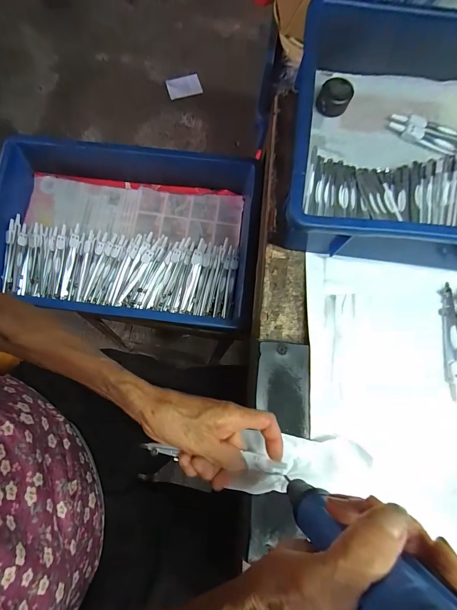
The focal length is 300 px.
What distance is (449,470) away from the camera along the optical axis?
0.319 meters

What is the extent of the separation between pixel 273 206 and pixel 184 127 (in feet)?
3.854

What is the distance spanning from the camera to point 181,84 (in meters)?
1.434

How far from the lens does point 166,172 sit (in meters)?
0.561

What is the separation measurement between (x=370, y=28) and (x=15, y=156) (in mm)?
552

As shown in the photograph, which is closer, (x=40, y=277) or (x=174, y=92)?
(x=40, y=277)

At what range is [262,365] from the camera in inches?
12.53

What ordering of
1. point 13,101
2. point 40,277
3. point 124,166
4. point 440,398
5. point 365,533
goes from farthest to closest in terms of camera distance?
point 13,101, point 124,166, point 40,277, point 440,398, point 365,533

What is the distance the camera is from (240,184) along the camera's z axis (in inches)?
22.58

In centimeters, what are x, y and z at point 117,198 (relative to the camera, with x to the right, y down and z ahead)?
(-21.9, -19.3, 57.2)

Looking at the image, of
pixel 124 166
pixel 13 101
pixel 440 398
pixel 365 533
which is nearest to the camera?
pixel 365 533

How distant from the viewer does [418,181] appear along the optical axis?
399mm

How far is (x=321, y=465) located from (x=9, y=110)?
6.055 feet

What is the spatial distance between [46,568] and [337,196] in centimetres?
47.1

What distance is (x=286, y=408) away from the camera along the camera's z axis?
30.7 centimetres

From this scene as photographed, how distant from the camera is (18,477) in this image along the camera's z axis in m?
0.217

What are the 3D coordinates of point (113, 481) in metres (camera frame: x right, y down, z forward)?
(-0.156, 0.236, 0.356)

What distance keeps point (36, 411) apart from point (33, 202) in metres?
0.449

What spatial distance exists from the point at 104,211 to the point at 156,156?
13.2 centimetres

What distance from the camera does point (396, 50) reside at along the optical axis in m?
0.443

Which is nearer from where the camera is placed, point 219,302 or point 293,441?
point 293,441

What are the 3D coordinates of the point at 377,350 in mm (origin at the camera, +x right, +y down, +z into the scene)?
(154, 55, 357)

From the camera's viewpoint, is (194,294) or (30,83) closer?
(194,294)
